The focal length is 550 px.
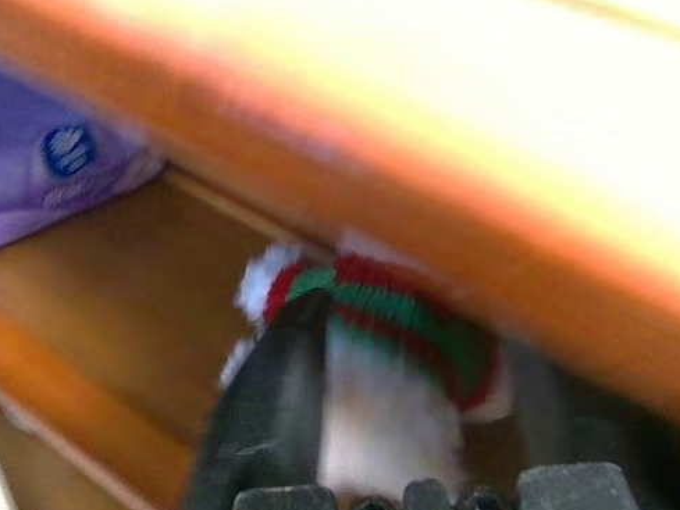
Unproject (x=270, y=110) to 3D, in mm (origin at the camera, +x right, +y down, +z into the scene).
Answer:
(-11, -22, 85)

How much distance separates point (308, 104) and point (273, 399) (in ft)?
0.145

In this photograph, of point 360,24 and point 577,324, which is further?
point 360,24

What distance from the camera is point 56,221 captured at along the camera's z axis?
277 mm

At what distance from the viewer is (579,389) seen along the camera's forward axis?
2.88 inches

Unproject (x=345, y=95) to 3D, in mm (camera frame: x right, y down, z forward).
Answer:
(1, -24, 84)

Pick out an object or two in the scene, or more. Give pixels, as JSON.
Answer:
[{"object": "purple box", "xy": [3, 168]}, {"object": "toy", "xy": [387, 391]}]

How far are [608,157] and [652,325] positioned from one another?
1.08 inches

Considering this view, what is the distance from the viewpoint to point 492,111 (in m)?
0.090

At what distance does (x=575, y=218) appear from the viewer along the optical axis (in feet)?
0.239

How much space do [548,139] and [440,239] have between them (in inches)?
1.06

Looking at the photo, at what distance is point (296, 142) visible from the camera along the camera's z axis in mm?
86

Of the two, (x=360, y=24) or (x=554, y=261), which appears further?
(x=360, y=24)

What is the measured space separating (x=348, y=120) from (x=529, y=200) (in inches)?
1.13

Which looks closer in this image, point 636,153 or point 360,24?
point 636,153

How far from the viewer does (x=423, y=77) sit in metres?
0.095

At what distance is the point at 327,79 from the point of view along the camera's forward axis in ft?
0.281

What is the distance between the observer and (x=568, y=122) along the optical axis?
93 mm
